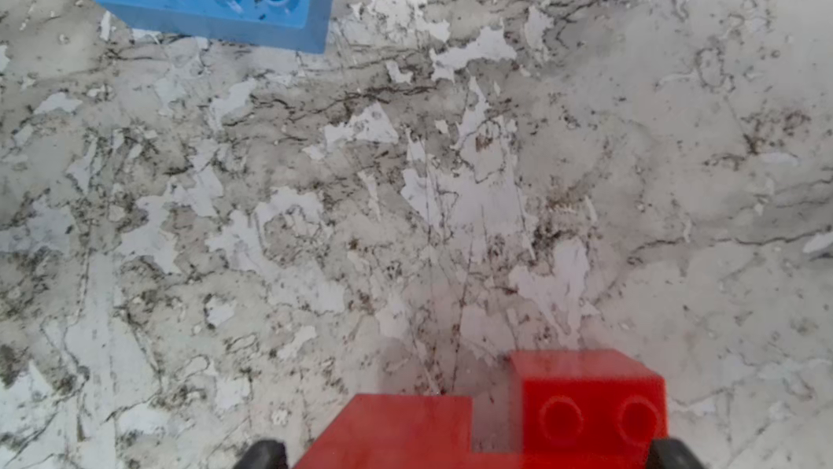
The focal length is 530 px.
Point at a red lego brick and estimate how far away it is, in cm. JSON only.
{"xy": [588, 399], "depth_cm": 10.9}
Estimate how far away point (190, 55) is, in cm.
16.9
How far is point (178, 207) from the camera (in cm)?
16.2
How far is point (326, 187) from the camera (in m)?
0.162
